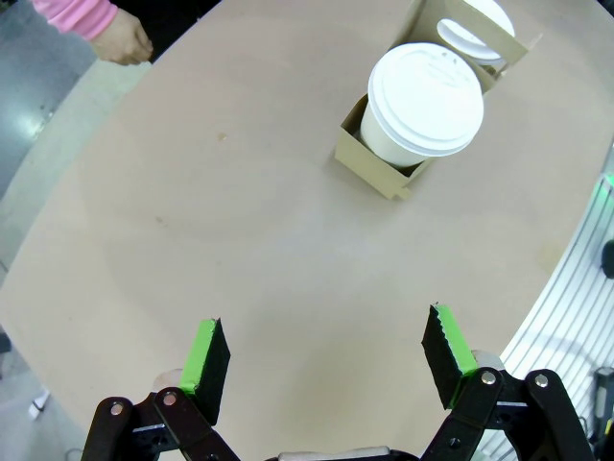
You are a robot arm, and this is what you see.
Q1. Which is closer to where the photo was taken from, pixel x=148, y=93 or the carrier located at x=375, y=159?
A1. The carrier located at x=375, y=159.

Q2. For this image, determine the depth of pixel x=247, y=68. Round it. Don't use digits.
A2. Forty-two centimetres.

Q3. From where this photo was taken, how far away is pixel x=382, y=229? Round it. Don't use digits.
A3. Forty centimetres.

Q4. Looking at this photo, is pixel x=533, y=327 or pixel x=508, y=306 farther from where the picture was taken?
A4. Pixel x=533, y=327.

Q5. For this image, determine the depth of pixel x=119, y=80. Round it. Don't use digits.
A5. One hundred thirty-six centimetres.

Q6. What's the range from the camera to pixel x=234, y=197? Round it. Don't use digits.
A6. Forty centimetres.

